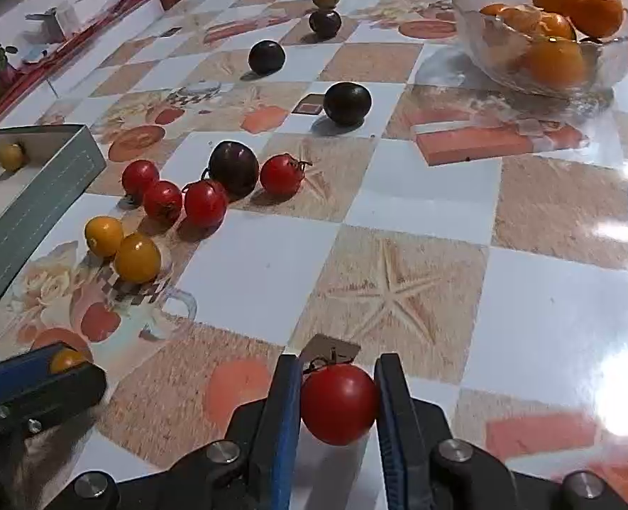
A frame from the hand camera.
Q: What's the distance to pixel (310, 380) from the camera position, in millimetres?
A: Looks like 109 millimetres.
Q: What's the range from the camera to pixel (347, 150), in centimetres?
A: 22.4 centimetres.
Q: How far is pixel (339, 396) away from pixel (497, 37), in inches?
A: Best guess: 7.8 inches.
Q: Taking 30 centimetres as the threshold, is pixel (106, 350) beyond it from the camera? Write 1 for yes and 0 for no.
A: 0
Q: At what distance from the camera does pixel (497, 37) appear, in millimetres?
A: 197 millimetres, roughly.
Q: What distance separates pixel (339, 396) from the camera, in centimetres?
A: Estimated at 10.4 centimetres.
